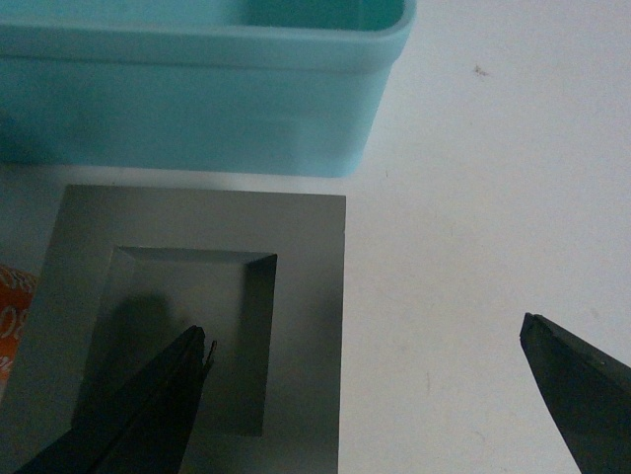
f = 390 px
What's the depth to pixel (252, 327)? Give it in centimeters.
~12.0 centimeters.

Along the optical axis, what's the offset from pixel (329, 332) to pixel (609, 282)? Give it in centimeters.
~8.8 centimeters.

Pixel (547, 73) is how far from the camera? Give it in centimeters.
~24.1 centimeters.

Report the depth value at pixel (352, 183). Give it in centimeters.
~21.7 centimeters.

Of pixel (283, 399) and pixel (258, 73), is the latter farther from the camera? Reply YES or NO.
YES.

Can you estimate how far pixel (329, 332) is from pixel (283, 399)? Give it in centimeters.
~2.2 centimeters.

